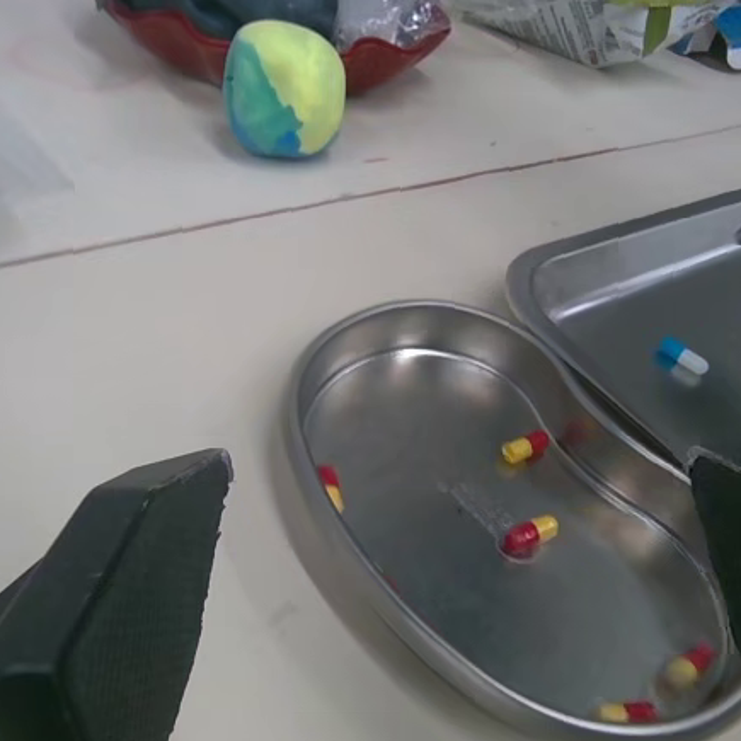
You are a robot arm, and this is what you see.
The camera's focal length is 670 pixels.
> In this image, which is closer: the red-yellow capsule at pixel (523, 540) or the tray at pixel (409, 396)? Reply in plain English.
Pretty sure it's the red-yellow capsule.
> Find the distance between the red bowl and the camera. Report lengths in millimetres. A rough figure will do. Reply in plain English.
Depth: 387 mm.
